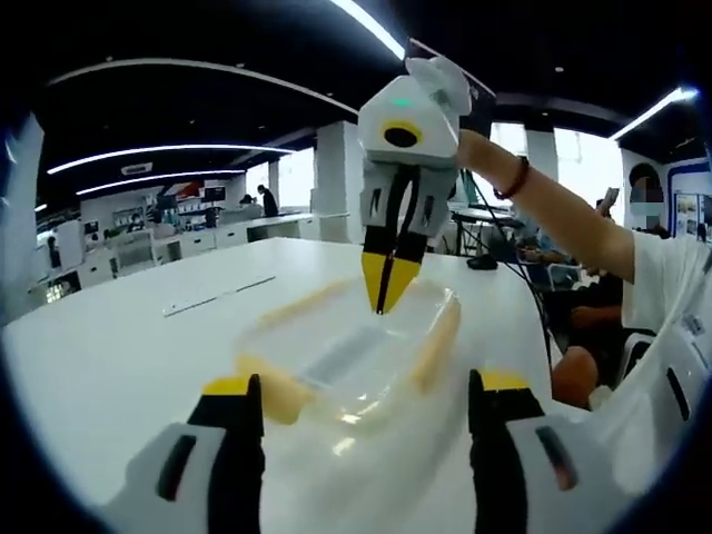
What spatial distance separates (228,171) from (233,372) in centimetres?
624.9

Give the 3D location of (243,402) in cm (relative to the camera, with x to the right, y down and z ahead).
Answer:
(-4.8, 5.5, 7.4)

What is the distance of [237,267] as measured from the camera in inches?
24.84

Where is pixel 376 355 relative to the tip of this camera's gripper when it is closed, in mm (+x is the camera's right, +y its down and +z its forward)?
(19, 49, 125)

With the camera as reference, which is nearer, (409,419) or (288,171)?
(409,419)

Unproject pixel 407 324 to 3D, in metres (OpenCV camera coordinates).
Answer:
(0.064, 0.081, 0.314)

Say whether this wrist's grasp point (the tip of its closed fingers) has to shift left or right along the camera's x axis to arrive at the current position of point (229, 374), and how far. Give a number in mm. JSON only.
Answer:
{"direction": "left", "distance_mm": 139}

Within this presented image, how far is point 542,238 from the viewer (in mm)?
1222

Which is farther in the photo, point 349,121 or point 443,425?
point 349,121

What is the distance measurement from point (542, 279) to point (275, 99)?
380.5cm

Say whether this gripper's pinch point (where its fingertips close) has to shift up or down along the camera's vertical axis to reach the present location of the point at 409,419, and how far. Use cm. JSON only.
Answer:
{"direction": "down", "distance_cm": 7.4}

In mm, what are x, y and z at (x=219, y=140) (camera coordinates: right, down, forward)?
(-2838, -2506, 3582)

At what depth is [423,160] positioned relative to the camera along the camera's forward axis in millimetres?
165

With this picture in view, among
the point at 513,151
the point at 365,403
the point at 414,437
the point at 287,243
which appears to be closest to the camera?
the point at 414,437

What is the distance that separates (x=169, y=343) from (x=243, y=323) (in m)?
0.12

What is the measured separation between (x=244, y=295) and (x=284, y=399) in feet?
1.21

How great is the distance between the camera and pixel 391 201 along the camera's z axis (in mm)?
184

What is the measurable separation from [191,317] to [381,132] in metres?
0.39

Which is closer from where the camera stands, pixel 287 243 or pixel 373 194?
pixel 373 194

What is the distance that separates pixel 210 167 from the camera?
466.2cm

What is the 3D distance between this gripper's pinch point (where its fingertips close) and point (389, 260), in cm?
8.3

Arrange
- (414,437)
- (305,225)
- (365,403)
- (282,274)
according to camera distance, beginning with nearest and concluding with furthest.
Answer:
(414,437)
(365,403)
(282,274)
(305,225)

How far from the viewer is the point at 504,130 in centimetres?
321.5

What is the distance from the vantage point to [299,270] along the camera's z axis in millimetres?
580

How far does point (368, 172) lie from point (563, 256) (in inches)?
62.65

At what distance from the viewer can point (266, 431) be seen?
0.467 feet

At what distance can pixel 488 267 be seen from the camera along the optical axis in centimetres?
55.0
